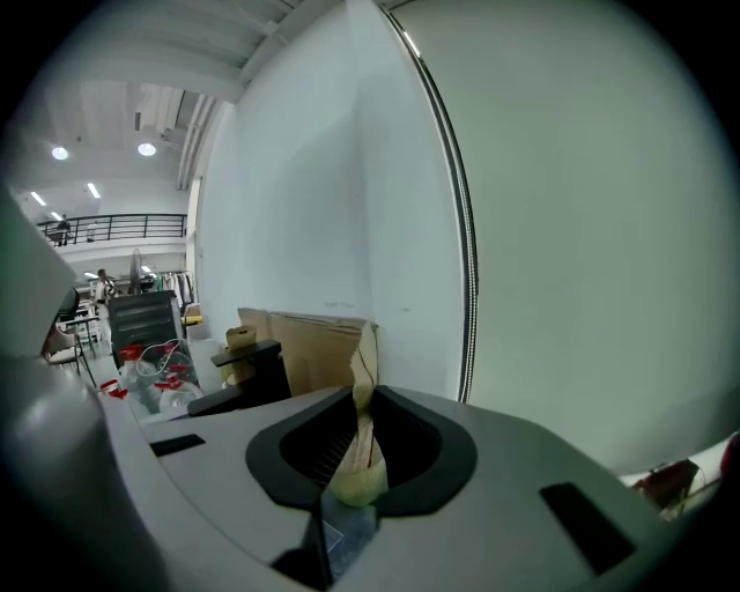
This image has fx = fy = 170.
Which sits in front relative to the camera, the spot at pixel 391,179 or the spot at pixel 485,206?
Answer: The spot at pixel 391,179.
For the log: distance between the spot at pixel 272,205 and the spot at pixel 266,283? Round it.
Answer: 20 cm.
Depth to the spot at pixel 417,228, please. Round it.
Answer: 20 cm.
Estimate the depth separation of the spot at pixel 272,205 relative to the spot at pixel 316,249. Round it.
Answer: 7 cm.
Tell me the distance from the viewpoint to the spot at pixel 296,298. Round it.
Answer: 34 cm.
